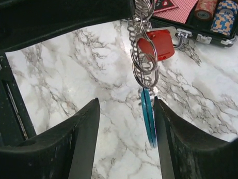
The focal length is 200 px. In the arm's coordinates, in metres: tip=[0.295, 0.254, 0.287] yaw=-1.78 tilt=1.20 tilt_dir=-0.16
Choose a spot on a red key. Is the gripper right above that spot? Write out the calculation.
Red key: pixel (157, 44)
Going straight down, the gripper lands at: (149, 129)
Gap right in the picture ≈ 0.025 m
Gap up in the picture ≈ 0.035 m
Picture right, in the arm's axes = (cos(yaw), sin(yaw)) = (cos(-1.78), sin(-1.78)) = (-0.208, -0.978)
Picture up, in the arm's axes = (-sin(yaw), cos(yaw)) = (0.978, -0.208)
Move = gap right · picture right + gap up · picture up = 0.025 · (-0.208, -0.978) + 0.035 · (0.978, -0.208) = (0.029, -0.032) m
Target = tip + move = (0.295, 0.254) + (0.029, -0.032) = (0.324, 0.222) m
Distance to move = √(0.029² + (-0.032)²) = 0.043 m
Lined up (within 0.02 m)? 0.043 ≥ 0.02, so no
